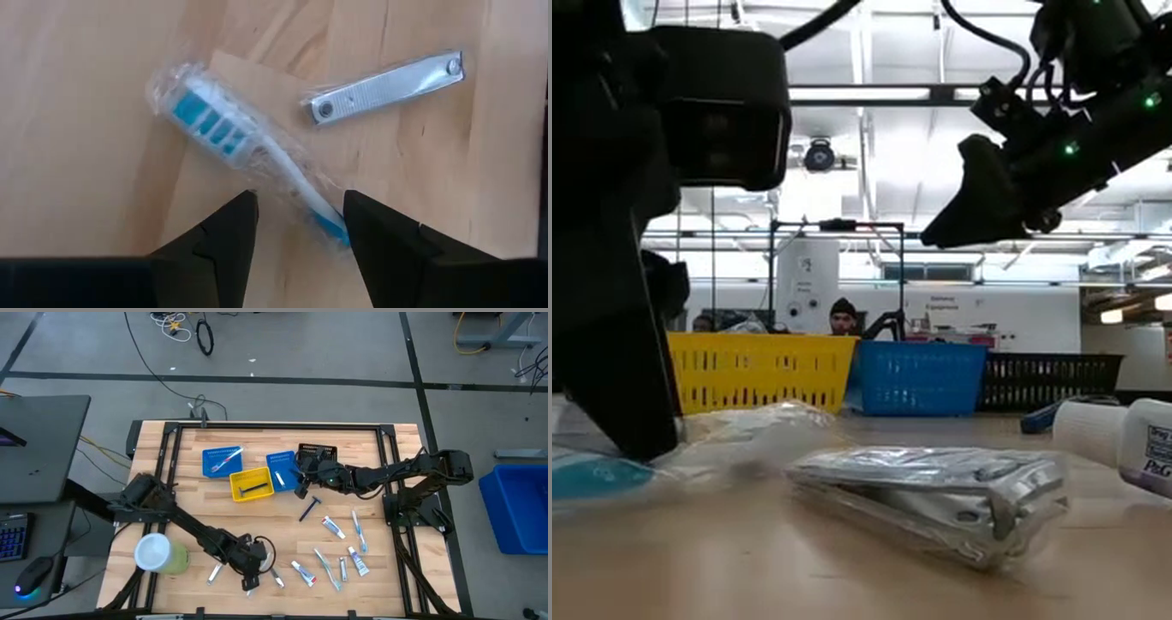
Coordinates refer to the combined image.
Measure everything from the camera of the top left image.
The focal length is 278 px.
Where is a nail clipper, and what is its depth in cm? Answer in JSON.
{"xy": [386, 84], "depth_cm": 12.0}
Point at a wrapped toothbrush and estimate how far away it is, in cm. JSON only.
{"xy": [248, 144], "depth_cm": 10.1}
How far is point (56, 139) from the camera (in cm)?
8.9
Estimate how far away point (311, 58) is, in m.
0.12
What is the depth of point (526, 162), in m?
0.15
